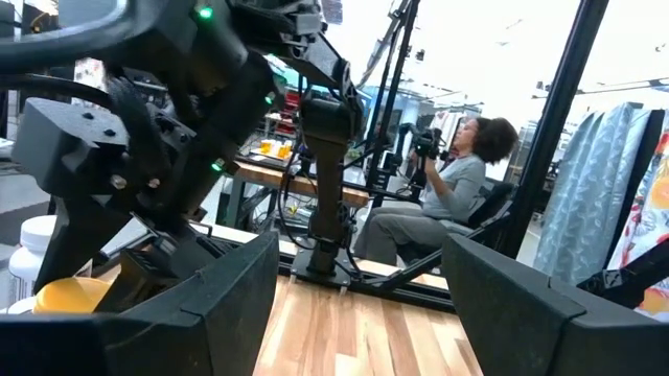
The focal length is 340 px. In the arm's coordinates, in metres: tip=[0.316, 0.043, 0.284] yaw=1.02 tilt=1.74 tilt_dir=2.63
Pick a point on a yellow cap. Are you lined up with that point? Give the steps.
Yellow cap: at (64, 302)
Spot straight below the gripper: below the picture
Offset right in the picture ~ -0.171 m
Offset up in the picture ~ 0.099 m
Picture right, in the arm's axes = (cos(yaw), sin(yaw)) = (cos(1.02), sin(1.02)) = (0.523, 0.852)
Picture up, in the arm's axes = (-sin(yaw), cos(yaw)) = (-0.852, 0.523)
Move = offset right * picture right + offset up * picture up = -0.171 * (0.523, 0.852) + 0.099 * (-0.852, 0.523) = (-0.174, -0.094) m
Target = tip + move = (0.316, 0.043) + (-0.174, -0.094) = (0.142, -0.051) m
Length of the move = sqrt((-0.174)**2 + (-0.094)**2) = 0.198 m
Lined up (within 0.02 m)? 0.198 >= 0.02, so no
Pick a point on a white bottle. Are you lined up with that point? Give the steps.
White bottle: at (38, 228)
Spot straight below the gripper: below the picture
Offset right in the picture ~ -0.279 m
Offset up in the picture ~ 0.203 m
Picture right, in the arm's axes = (cos(yaw), sin(yaw)) = (cos(1.02), sin(1.02)) = (0.523, 0.852)
Picture up, in the arm's axes = (-sin(yaw), cos(yaw)) = (-0.852, 0.523)
Move = offset right * picture right + offset up * picture up = -0.279 * (0.523, 0.852) + 0.203 * (-0.852, 0.523) = (-0.319, -0.132) m
Target = tip + move = (0.316, 0.043) + (-0.319, -0.132) = (-0.003, -0.089) m
Length of the move = sqrt((-0.319)**2 + (-0.132)**2) = 0.345 m
Lined up (within 0.02 m)? 0.345 >= 0.02, so no
